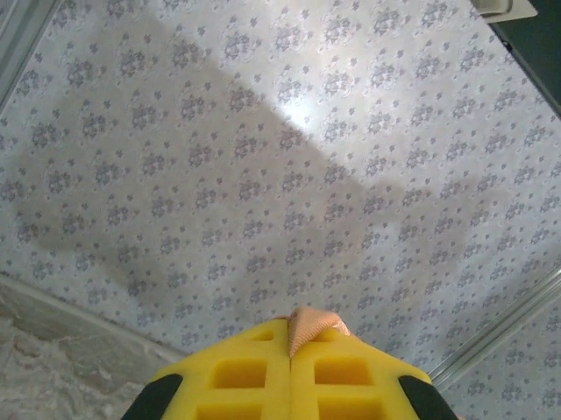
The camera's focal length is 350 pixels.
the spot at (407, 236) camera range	77.6 cm.
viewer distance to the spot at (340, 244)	76.2 cm.
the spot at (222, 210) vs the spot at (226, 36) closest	The spot at (226, 36).
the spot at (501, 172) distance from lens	74.0 cm.
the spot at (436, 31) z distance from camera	60.3 cm.
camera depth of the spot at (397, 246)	78.3 cm.
